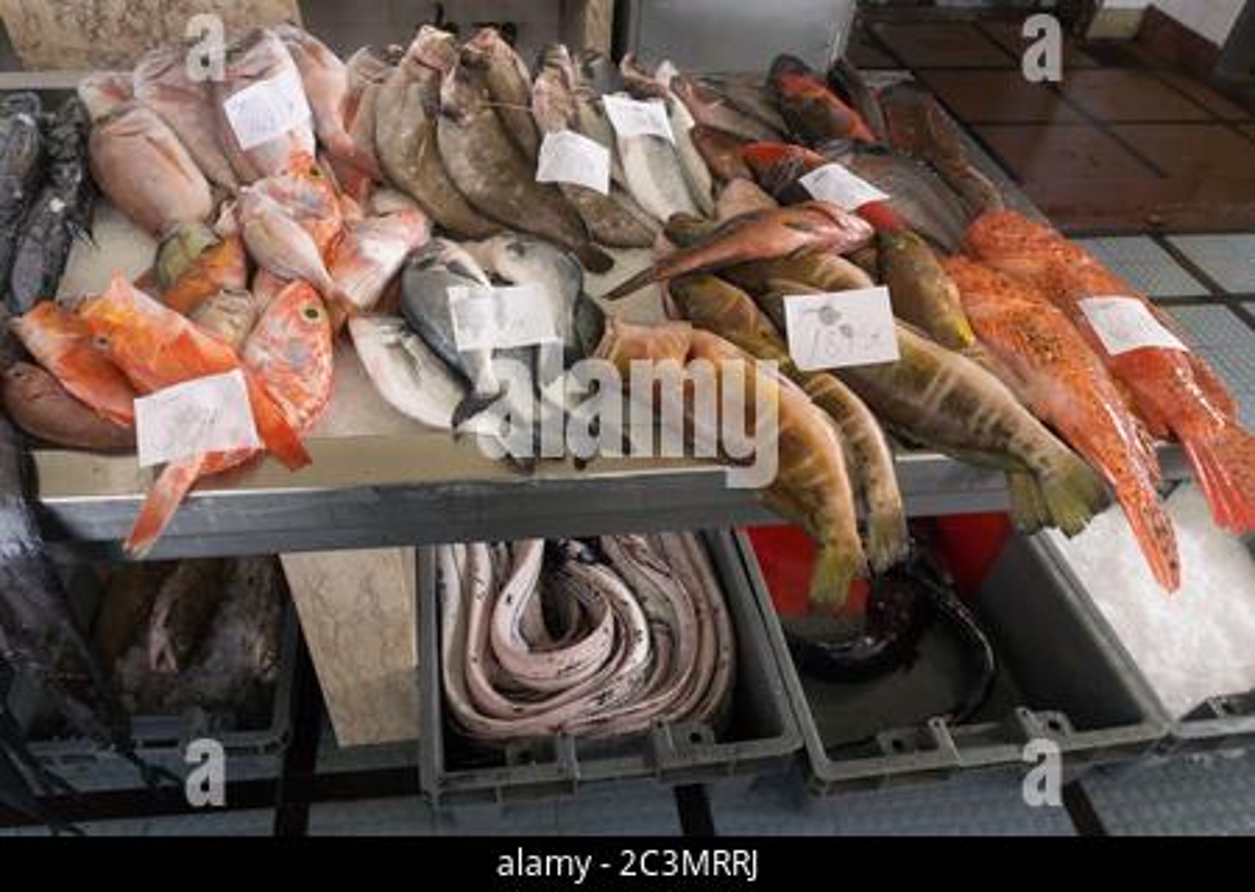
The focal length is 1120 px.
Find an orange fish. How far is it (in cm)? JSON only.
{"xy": [1072, 397], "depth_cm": 103.5}
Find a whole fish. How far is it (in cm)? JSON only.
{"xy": [971, 422], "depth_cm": 101.5}
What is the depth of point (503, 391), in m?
0.986
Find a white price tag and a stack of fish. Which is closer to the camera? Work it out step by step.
White price tag: pixel (196, 419), depth ≈ 90.9 cm
Stack of fish: pixel (584, 636), depth ≈ 136.6 cm
Depths: 90.9 < 136.6
Closer to the camera: white price tag
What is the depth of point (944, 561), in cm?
167.0
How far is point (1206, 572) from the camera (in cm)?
159.1
